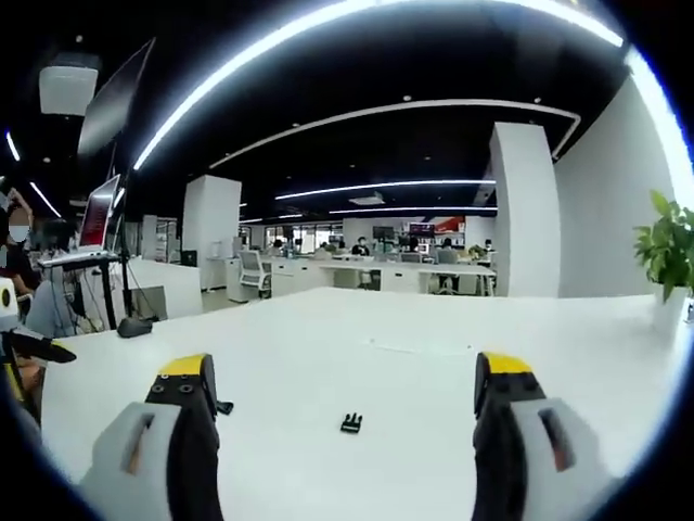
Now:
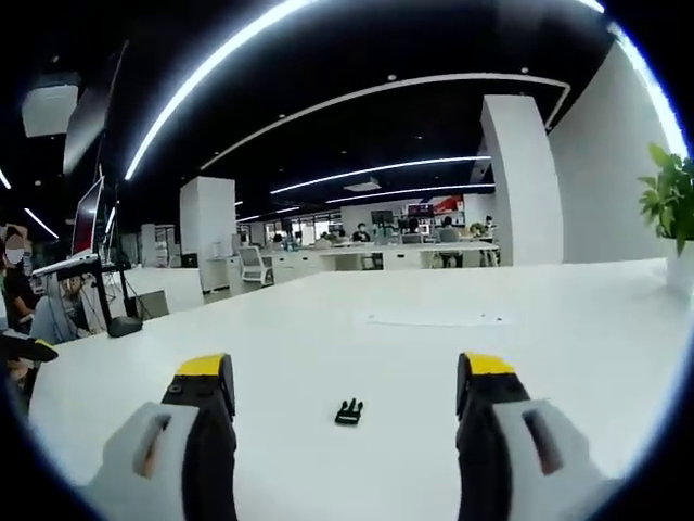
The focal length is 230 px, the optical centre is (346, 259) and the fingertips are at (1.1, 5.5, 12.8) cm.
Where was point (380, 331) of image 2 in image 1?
[377, 356]
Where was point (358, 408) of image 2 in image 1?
[358, 420]
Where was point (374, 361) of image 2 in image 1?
[372, 383]
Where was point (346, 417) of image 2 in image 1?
[349, 427]
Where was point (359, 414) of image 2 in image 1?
[360, 425]
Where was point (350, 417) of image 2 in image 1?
[353, 427]
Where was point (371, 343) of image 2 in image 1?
[369, 366]
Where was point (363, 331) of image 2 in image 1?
[364, 353]
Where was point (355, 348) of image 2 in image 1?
[355, 370]
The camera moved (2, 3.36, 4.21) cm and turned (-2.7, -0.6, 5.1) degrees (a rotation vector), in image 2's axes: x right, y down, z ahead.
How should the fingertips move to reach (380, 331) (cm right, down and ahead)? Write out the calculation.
Same point in image 1: (377, 356)
Lens distortion: small
Corrected for the turn = (377, 356) rotated by (2.7, 0.6, -5.1) degrees = (387, 340)
Disparity in y = 340 - 331 = 9 px, too small to triangulate
Depth ~ 34.7 cm
Right of the camera ~ 5.3 cm
Down from the camera ~ 11.3 cm
From the fingertips = (right, down, depth) - fingertips = (5.3, 11.3, 34.7) - (1.1, 5.5, 12.8) = (4.2, 5.8, 21.9) cm
Between the fingers? no
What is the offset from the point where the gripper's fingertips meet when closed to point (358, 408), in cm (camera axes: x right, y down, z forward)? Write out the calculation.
Same point in image 1: (358, 420)
Lens distortion: too large to triangulate
Depth ~ 16.8 cm
Right of the camera ~ 1.0 cm
Down from the camera ~ 12.8 cm
From the fingertips = (right, down, depth) - fingertips = (1.0, 12.8, 16.8) - (1.1, 5.5, 12.8) = (-0.1, 7.3, 4.0) cm
Between the fingers? no
